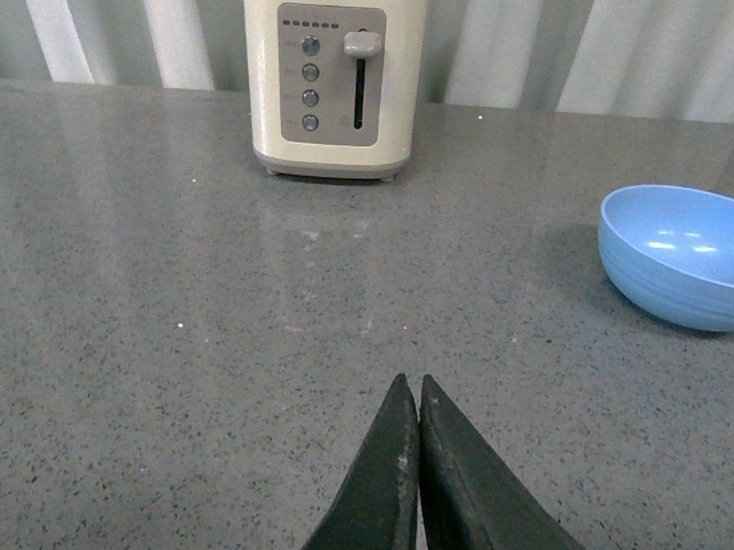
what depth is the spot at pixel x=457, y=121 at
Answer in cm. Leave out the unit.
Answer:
69
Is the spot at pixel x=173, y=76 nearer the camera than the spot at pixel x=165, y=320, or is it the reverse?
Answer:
spot at pixel x=165, y=320
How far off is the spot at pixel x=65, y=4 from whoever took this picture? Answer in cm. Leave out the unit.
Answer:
66
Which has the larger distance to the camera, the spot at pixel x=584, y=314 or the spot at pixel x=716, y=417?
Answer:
spot at pixel x=584, y=314
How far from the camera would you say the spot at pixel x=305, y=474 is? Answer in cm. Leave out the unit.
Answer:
24
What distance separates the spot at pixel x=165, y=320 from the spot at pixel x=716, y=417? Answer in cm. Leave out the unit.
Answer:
32
